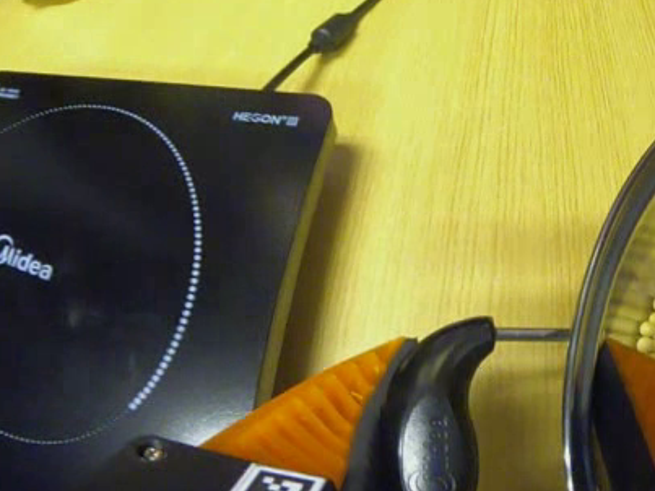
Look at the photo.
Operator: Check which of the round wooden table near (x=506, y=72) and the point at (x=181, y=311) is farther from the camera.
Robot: The round wooden table near (x=506, y=72).
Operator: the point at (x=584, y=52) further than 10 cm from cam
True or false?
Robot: True.
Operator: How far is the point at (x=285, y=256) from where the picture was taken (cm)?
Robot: 20.3 cm.
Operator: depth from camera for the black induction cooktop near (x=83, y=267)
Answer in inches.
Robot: 8.5 in.
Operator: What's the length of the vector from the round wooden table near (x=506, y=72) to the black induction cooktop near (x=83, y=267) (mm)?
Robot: 271 mm.
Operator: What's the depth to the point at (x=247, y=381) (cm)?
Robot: 18.0 cm.
